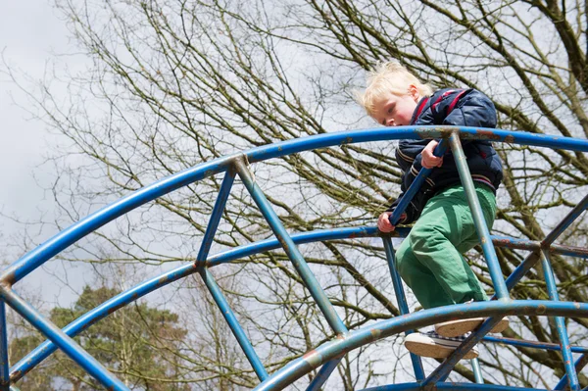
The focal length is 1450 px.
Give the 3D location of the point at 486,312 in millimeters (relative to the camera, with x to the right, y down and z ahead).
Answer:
(444, 269, 3346)

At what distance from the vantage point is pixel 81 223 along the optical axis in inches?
125

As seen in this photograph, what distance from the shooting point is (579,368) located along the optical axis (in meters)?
5.60

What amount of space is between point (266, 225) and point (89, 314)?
5387 millimetres

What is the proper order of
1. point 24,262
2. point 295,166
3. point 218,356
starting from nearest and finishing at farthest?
point 24,262 < point 295,166 < point 218,356

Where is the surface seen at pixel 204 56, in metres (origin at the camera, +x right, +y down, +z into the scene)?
(-0.63, -0.98, 10.20)

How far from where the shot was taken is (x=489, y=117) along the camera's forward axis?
4.41m

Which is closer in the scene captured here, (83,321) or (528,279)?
(83,321)

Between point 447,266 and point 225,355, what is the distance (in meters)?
10.4

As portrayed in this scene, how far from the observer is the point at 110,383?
3.01 meters

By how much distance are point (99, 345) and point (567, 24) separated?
14.2ft

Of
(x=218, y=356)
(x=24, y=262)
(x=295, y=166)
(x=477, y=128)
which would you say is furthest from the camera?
(x=218, y=356)

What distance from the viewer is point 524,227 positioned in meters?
10.2

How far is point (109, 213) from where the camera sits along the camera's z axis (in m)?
3.23

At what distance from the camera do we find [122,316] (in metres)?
12.4

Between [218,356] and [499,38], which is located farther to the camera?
[218,356]

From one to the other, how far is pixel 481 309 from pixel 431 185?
4.50ft

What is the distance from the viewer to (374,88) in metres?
5.07

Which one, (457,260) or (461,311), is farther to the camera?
(457,260)

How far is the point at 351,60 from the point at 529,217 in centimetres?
204

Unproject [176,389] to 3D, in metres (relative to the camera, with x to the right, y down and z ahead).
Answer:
(-0.93, 1.55, 11.56)

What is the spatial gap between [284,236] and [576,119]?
7.59m

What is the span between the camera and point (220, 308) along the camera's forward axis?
15.3 ft
